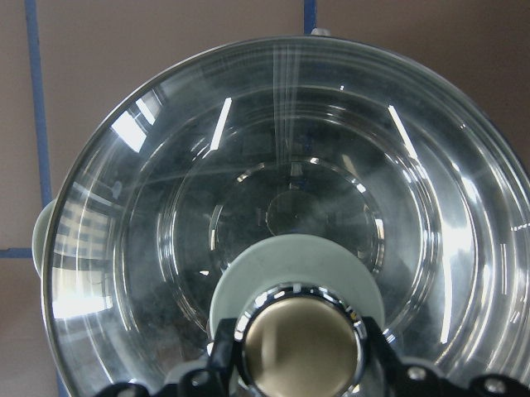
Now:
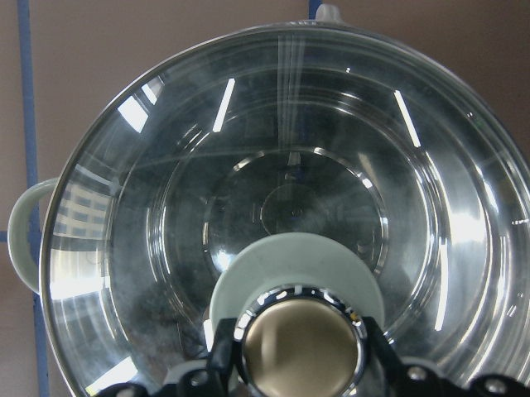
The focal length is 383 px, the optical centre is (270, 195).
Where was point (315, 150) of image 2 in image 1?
[313, 161]
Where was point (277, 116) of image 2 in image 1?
[277, 131]
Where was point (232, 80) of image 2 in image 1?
[232, 102]
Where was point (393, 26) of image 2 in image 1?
[387, 37]
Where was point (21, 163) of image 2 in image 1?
[36, 182]
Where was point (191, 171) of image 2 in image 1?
[198, 186]
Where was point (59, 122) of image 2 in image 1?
[70, 142]
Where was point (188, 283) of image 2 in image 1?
[198, 293]
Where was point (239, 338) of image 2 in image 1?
moved
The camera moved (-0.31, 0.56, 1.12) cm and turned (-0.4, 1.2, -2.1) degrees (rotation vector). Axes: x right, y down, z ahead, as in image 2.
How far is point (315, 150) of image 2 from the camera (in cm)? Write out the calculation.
Match in image 1: (313, 161)
Lens distortion: small
Without the rotation = (313, 161) rotated by (0.4, -1.2, 2.1) degrees = (306, 160)
Shift in y = 160 - 150 = 10 px
Pixels from centre = 160 - 195 = -35 px
Depth = (focal length × move down - pixels from centre × move ahead) / shift = (383 × 0.56 - (-35) × 1.12) / 10 = (214.48 - (-39.2)) / 10 = 253.68 / 10 = 25.4 cm
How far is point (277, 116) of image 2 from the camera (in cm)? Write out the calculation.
Match in image 1: (277, 131)
Lens distortion: small
Without the rotation = (277, 131) rotated by (0.4, -1.2, 2.1) degrees = (271, 128)
Shift in y = 128 - 116 = 12 px
Pixels from centre = 128 - 195 = -67 px
Depth = (focal length × move down - pixels from centre × move ahead) / shift = (383 × 0.56 - (-67) × 1.12) / 12 = (214.48 - (-75.04)) / 12 = 289.52 / 12 = 24.1 cm
